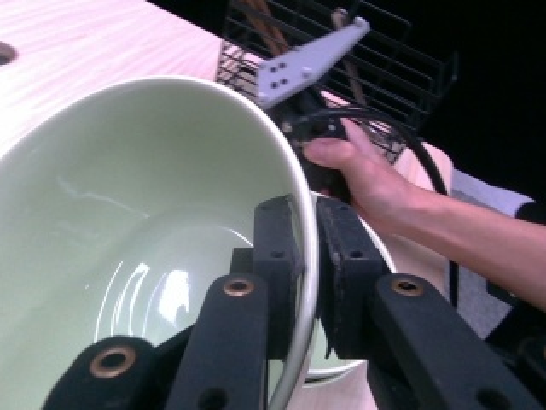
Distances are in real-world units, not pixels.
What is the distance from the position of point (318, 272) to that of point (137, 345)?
0.140 ft

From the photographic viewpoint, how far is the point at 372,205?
304mm

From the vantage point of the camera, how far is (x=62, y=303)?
0.16 metres

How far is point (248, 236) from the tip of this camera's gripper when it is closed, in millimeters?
64

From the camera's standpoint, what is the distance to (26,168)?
0.14m

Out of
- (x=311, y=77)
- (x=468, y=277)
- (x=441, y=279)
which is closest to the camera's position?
(x=311, y=77)

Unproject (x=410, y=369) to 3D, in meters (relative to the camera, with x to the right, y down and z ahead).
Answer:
(0.021, 0.025, 0.056)

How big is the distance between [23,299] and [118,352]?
118 mm

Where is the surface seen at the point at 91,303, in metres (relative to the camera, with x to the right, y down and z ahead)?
(-0.081, 0.044, 0.164)

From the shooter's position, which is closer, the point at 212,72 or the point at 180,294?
the point at 180,294

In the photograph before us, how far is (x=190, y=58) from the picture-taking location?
1.574ft

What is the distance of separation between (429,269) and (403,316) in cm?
33.7

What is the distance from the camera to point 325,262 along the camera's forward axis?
0.287 feet

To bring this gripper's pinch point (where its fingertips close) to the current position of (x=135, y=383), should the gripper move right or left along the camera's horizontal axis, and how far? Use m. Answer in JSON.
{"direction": "left", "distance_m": 0.027}

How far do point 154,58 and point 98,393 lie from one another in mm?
471

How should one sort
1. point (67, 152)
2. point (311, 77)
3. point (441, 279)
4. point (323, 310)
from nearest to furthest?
point (323, 310)
point (67, 152)
point (311, 77)
point (441, 279)

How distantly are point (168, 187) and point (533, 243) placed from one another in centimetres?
30.5

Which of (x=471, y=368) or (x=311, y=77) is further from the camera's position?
(x=311, y=77)

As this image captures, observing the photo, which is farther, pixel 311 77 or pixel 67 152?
pixel 311 77

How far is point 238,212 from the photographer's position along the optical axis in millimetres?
173

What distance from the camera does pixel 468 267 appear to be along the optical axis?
33.5 centimetres

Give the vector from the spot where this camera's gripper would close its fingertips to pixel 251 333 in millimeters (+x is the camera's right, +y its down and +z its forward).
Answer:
(-11, 13, -55)

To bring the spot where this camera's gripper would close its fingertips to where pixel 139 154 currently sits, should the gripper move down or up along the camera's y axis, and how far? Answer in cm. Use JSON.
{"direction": "up", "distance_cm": 3.0}

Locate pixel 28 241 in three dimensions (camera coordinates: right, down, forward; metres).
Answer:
(-0.102, 0.015, 0.152)

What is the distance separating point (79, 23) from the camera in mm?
458

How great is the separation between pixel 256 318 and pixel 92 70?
0.43 meters

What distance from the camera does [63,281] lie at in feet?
0.53
